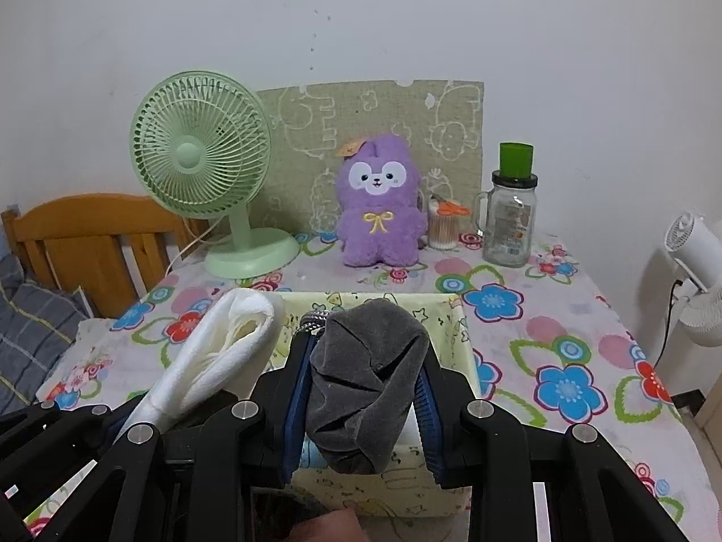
Query: Which horizontal direction in the camera image points from the dark grey sock at (x=371, y=348) toward the green fan: right or left?
[A] left
[B] right
Result: A
Query: Pushing the green fan leftward: does that bring it nearer the image centre?
[A] no
[B] yes
Result: A
Query: If a sideways scanning beam hits the dark grey sock at (x=371, y=348) after the green lid, is it travelling toward the left or right?
[A] right
[B] left
Result: B
Query: Starting at the camera, which would the arm touch after the shorter straight move, the green fan or the dark grey sock at (x=371, y=348)?
[A] the green fan
[B] the dark grey sock
Result: B
Query: Which side of the photo is the green lid not on, right or left?
[A] right
[B] left
Result: B
